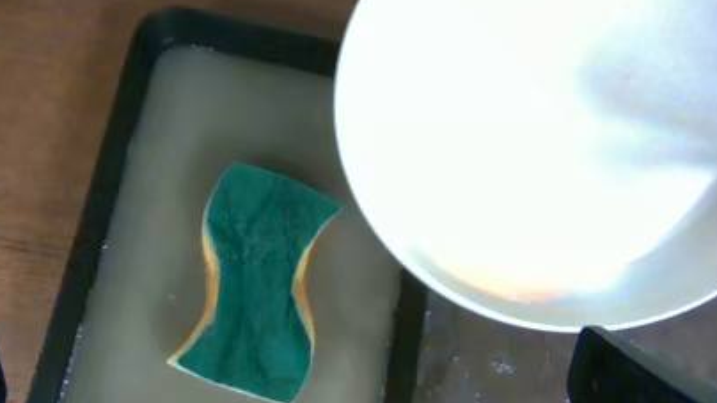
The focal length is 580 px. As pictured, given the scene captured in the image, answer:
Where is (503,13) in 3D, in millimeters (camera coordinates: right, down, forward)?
(61, -81, 251)

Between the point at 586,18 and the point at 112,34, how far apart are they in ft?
0.896

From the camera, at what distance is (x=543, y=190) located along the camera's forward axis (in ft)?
0.884

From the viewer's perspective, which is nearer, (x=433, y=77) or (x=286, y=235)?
(x=433, y=77)

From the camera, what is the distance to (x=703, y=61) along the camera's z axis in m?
0.258

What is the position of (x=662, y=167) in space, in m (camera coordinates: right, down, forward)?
(0.133, -0.015, 0.269)

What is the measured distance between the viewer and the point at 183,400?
31.4 centimetres

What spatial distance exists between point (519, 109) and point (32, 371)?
0.941 feet

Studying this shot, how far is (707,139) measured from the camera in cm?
26.5

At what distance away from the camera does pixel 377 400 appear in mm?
335

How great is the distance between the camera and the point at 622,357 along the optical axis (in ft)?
0.292

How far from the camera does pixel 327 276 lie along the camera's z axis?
0.343m

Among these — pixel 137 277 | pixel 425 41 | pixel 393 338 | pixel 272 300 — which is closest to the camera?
pixel 425 41

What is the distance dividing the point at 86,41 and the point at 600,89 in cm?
29.5

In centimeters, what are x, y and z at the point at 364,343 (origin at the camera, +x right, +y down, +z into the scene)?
(0.2, 8.1, 34.0)

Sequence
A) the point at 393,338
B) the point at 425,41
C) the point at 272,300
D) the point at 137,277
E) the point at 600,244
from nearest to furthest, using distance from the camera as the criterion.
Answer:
the point at 425,41, the point at 600,244, the point at 272,300, the point at 137,277, the point at 393,338

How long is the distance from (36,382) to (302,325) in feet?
0.448

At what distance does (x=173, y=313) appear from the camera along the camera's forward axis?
321 mm

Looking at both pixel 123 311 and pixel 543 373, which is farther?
pixel 543 373

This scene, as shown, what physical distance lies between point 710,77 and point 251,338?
0.790 feet

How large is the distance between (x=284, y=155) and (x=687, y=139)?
20.6 centimetres

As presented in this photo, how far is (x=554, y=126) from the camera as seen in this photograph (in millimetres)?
269

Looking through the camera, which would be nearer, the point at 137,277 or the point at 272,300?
the point at 272,300
